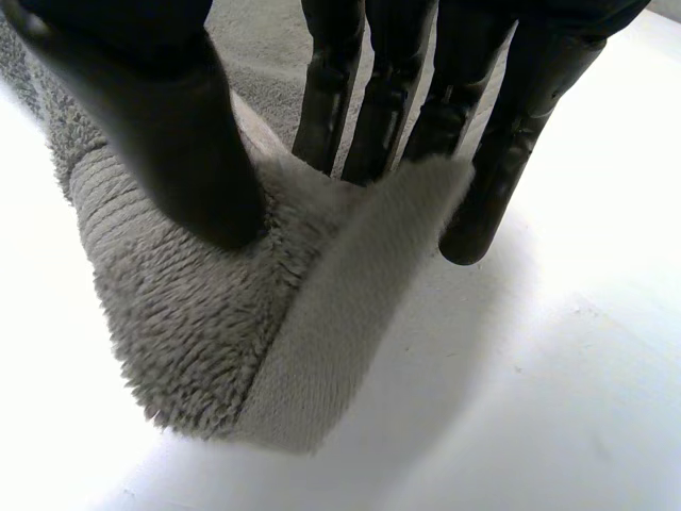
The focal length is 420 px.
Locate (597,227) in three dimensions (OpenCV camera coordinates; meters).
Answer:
(0.129, -0.012, 0.206)

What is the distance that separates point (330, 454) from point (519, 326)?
0.087 metres

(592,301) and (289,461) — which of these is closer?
(289,461)

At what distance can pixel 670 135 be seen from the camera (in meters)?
0.291

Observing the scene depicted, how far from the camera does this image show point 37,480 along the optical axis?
10.7cm

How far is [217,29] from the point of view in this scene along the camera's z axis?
0.251 m

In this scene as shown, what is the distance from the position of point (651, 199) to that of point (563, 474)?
17.7 centimetres

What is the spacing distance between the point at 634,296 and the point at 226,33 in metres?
0.256

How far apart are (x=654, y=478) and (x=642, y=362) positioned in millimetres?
43

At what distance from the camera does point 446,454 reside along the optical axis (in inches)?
4.88

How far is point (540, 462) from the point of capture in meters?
0.127

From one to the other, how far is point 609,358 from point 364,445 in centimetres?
10.2

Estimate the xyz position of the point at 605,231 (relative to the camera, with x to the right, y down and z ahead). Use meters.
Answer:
(0.132, -0.010, 0.205)

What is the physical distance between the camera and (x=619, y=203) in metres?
0.222

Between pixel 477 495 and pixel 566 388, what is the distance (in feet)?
0.176

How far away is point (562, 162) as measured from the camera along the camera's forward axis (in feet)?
0.785

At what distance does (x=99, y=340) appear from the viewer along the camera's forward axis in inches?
4.97

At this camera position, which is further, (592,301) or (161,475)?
(592,301)

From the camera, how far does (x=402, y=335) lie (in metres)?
0.146

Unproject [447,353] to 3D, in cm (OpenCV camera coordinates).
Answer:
(3.8, 3.5, 14.5)
